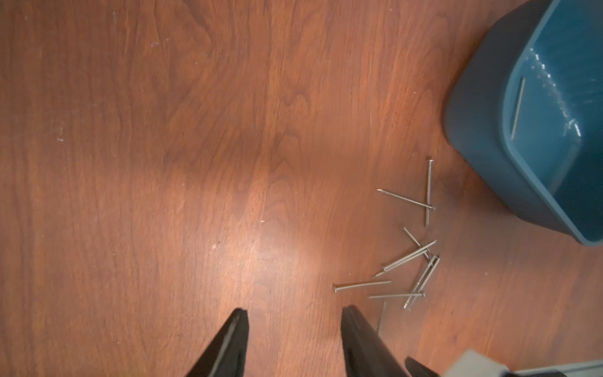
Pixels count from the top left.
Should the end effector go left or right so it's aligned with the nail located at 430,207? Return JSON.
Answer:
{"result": "right"}
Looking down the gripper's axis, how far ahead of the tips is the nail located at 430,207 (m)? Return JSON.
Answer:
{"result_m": 0.144}
